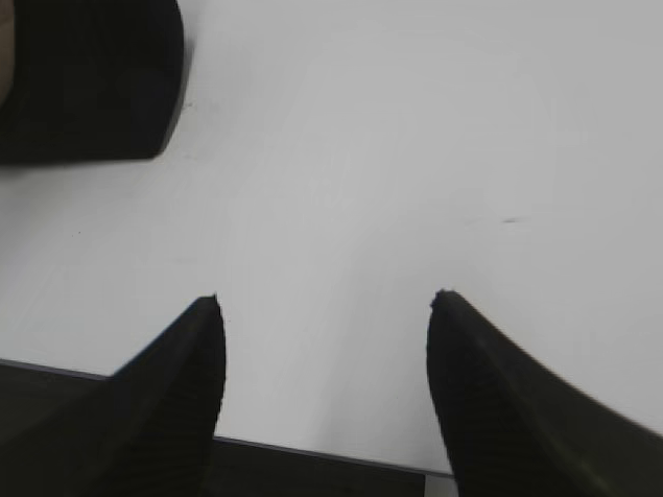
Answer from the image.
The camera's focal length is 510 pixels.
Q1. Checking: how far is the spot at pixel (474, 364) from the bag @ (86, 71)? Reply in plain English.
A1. 36.3 centimeters or so.

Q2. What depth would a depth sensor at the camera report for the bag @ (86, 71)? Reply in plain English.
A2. I'd estimate 35.9 centimeters.

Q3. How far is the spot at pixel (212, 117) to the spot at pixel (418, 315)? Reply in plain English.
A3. It comes to 24.3 centimeters.

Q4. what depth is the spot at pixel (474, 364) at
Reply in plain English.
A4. Roughly 9.2 centimeters.

